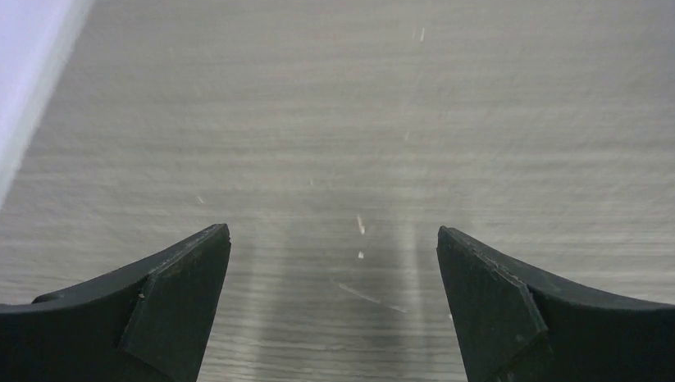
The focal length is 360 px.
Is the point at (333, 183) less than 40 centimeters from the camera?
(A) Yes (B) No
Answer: A
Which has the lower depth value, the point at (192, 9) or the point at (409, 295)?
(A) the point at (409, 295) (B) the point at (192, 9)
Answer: A
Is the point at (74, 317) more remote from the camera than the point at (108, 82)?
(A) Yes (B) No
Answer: B
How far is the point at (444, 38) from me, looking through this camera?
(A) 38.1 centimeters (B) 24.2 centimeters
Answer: B
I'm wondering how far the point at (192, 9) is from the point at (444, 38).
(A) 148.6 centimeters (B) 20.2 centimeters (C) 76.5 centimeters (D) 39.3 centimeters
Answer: B
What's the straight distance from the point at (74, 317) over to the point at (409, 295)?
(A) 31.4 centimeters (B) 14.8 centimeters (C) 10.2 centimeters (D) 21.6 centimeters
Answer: B
